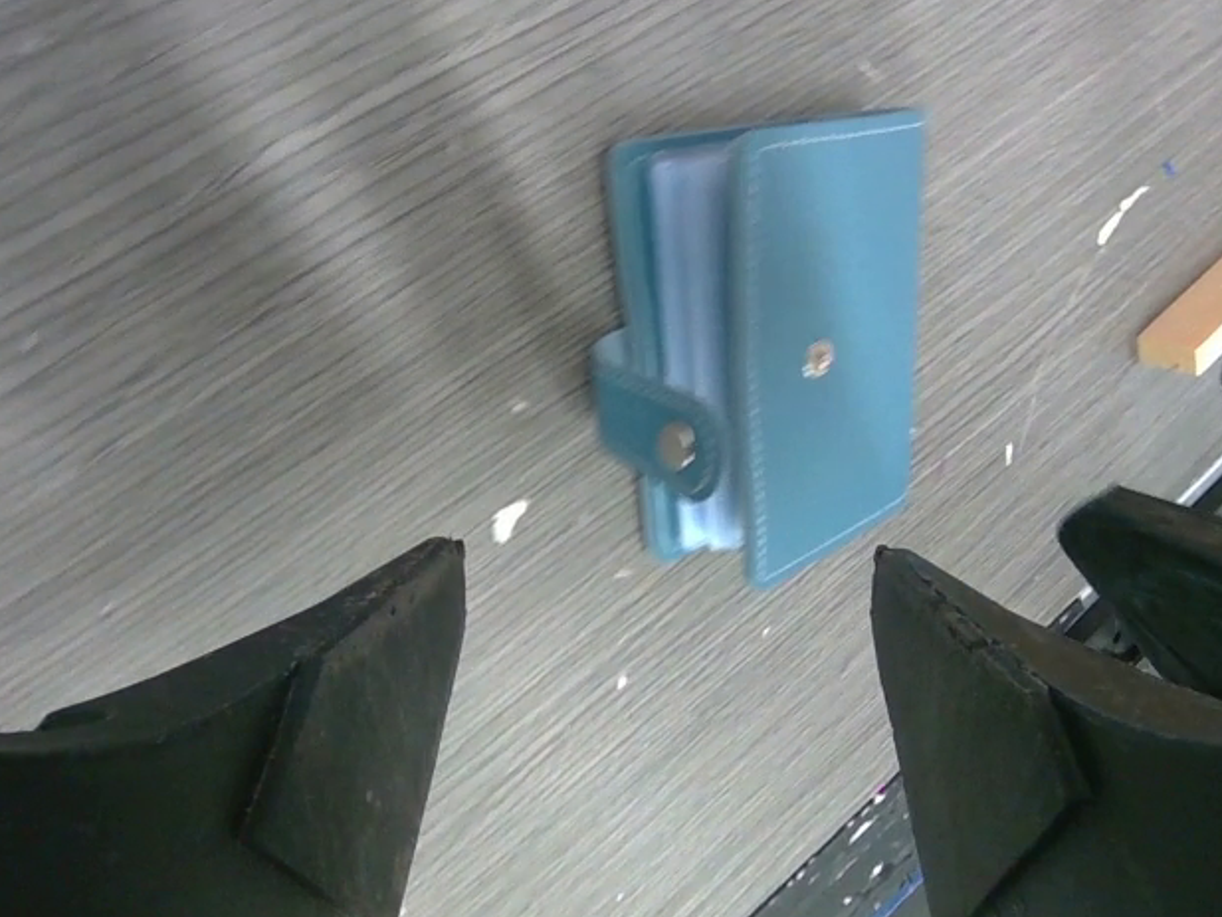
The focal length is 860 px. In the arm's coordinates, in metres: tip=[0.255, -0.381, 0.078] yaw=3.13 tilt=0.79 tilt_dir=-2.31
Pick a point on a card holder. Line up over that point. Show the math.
Card holder: at (820, 349)
Going straight down, the gripper lands at: (525, 465)
Error right in the picture ≈ 0.060 m
Error up in the picture ≈ 0.026 m
Picture right, in the arm's axes = (cos(yaw), sin(yaw)) = (cos(3.13), sin(3.13)) = (-1.000, 0.012)
Picture up, in the arm's axes = (-sin(yaw), cos(yaw)) = (-0.012, -1.000)
Move = error right × picture right + error up × picture up = 0.060 × (-1.000, 0.012) + 0.026 × (-0.012, -1.000) = (-0.060, -0.025) m
Target = tip + move = (0.255, -0.381) + (-0.060, -0.025) = (0.195, -0.406) m
Distance to move = √((-0.060)² + (-0.025)²) = 0.065 m
Lined up already (within 0.02 m)? 0.065 ≥ 0.02, so no
